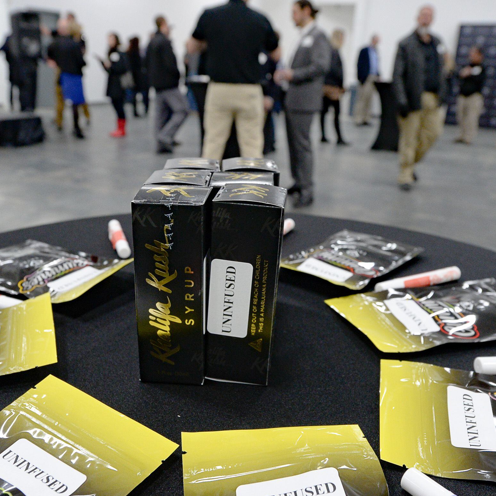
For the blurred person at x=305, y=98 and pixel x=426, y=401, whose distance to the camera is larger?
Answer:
blurred person at x=305, y=98
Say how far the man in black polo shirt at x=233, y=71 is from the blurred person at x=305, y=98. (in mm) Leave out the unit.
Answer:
658
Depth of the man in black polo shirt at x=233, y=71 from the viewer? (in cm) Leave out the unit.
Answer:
451.1
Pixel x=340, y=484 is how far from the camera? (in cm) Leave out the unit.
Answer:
111.0
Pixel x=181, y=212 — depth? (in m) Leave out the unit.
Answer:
1.204
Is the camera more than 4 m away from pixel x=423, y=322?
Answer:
nope
